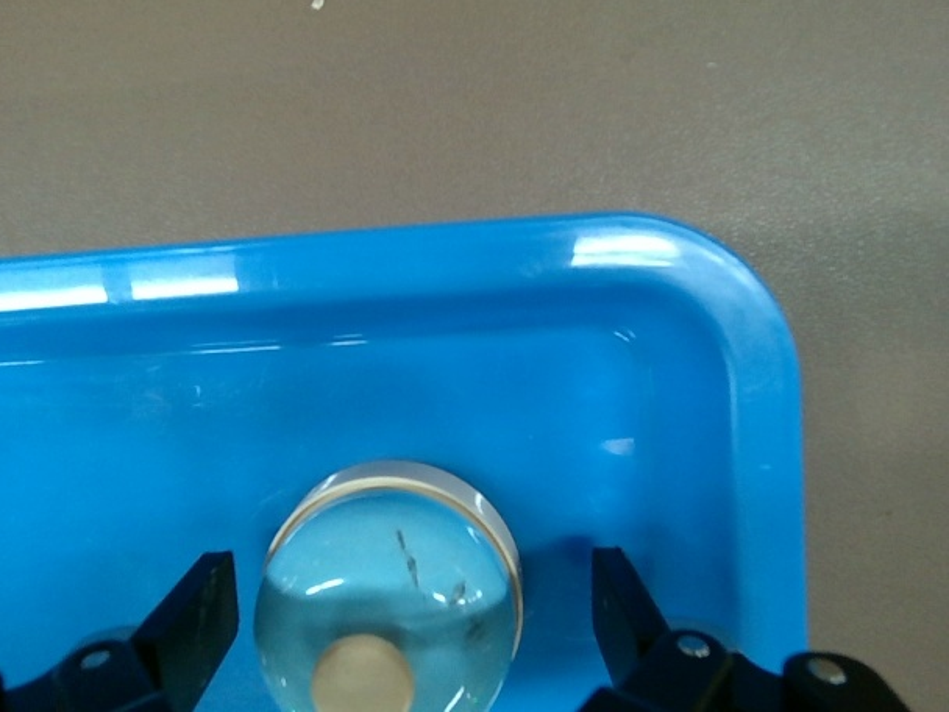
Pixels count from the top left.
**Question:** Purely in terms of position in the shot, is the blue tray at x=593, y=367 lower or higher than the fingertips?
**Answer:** Higher.

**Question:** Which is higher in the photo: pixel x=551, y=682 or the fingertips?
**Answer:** The fingertips.

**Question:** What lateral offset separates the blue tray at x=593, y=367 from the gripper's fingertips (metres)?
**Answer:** 0.045 m to the right.

